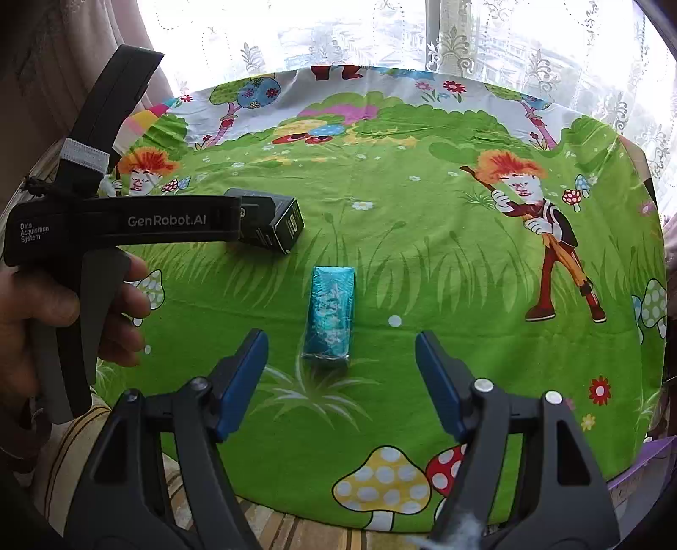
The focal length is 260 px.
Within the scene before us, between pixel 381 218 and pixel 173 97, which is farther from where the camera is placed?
pixel 173 97

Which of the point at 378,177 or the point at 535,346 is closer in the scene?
the point at 535,346

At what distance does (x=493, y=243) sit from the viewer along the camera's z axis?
0.220 m

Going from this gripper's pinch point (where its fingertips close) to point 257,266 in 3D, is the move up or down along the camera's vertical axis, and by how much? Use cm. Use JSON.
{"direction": "up", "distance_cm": 3.3}

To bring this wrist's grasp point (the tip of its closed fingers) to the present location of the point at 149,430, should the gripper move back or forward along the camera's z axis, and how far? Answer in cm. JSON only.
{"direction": "back", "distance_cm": 7.4}

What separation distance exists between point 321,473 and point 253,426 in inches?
2.34

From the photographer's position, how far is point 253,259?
0.776ft

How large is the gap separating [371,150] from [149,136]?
431 millimetres

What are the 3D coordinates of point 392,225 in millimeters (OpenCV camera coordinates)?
(47, -35, 243)

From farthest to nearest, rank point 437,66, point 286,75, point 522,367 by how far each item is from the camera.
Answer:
point 286,75 → point 437,66 → point 522,367

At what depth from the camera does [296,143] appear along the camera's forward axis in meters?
0.354

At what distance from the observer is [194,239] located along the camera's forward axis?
3.77 inches

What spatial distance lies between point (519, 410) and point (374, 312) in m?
0.139

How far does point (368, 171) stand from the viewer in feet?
0.965

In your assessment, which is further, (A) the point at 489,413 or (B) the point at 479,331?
(B) the point at 479,331

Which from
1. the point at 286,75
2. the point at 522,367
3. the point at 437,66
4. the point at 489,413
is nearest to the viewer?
the point at 489,413

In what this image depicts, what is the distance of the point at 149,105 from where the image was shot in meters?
0.372

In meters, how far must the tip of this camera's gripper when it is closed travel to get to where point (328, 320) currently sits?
0.039

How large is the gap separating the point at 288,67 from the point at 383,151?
1.135 feet

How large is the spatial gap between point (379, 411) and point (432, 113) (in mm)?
423

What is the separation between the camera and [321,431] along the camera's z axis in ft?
0.492

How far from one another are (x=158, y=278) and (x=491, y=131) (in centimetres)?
50.5

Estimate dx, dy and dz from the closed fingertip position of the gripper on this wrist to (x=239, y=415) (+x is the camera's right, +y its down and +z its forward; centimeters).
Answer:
(-3.8, 1.9, -5.2)

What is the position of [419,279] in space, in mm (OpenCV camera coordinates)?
(63, 14, 208)

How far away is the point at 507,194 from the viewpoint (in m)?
0.256

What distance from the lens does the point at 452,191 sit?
264 mm

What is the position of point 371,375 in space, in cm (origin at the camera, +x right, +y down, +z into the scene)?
(2.0, 7.8, 17.0)
